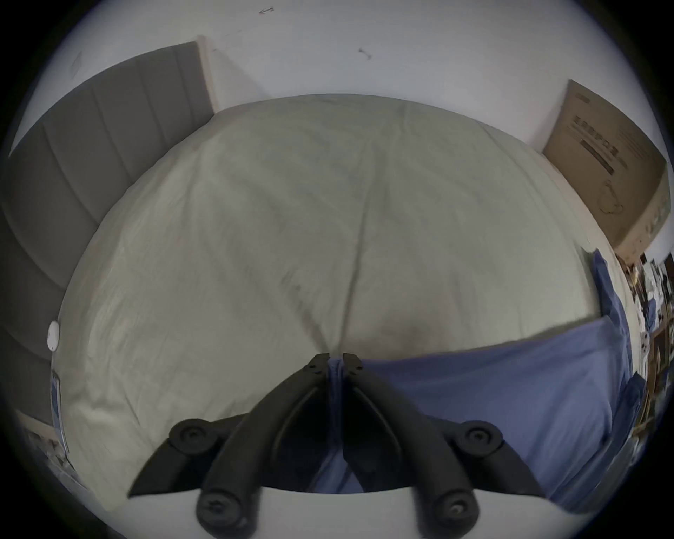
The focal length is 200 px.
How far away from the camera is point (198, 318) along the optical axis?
123 mm

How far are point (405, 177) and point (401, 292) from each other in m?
0.151

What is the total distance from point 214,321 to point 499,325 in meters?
0.215

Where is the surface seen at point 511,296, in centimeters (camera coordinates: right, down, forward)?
(15.4, 2.3, 13.1)

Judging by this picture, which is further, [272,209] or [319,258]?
[272,209]

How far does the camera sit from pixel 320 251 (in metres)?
0.153

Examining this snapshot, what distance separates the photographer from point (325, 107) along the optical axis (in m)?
0.399

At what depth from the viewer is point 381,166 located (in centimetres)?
22.1

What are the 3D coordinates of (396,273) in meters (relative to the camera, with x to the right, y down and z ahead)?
(0.044, 0.003, 0.143)

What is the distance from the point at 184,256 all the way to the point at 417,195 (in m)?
0.242

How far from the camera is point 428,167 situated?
228 mm

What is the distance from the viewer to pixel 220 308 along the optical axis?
0.128 metres

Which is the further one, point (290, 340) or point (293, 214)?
point (293, 214)

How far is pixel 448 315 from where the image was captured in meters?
0.125

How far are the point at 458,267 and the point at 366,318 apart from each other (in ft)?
0.296

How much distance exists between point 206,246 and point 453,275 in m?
0.215

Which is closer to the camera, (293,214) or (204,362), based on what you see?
(204,362)

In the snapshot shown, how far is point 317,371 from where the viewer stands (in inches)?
3.46

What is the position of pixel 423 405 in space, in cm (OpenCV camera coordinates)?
(5.4, 8.4, 9.9)

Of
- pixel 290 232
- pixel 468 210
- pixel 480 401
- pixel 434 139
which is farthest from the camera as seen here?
pixel 434 139

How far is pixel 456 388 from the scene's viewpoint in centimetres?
10.2

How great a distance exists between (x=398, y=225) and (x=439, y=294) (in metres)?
0.070

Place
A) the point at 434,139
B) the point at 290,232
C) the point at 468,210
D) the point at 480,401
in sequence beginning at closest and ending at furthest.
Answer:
the point at 480,401 → the point at 290,232 → the point at 468,210 → the point at 434,139
